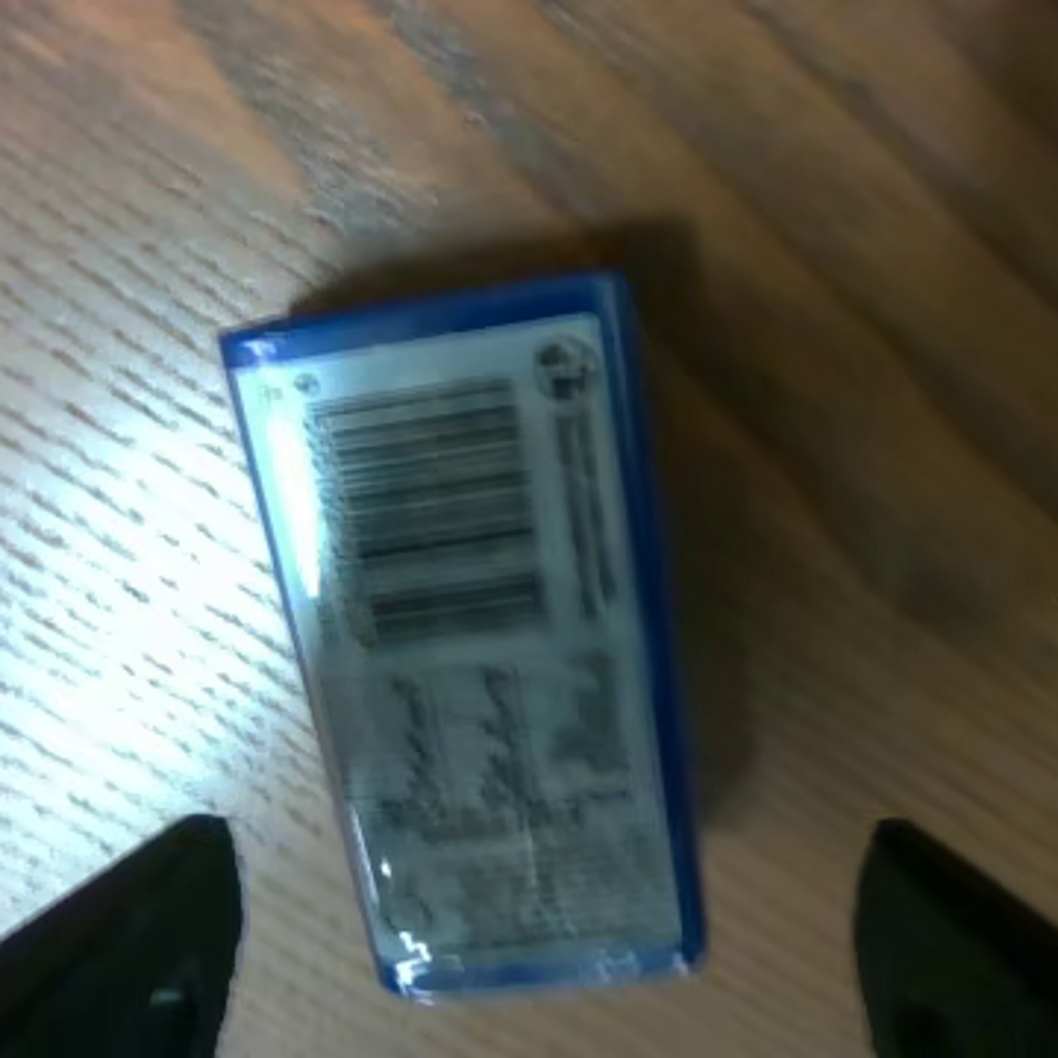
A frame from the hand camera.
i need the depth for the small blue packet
3 in
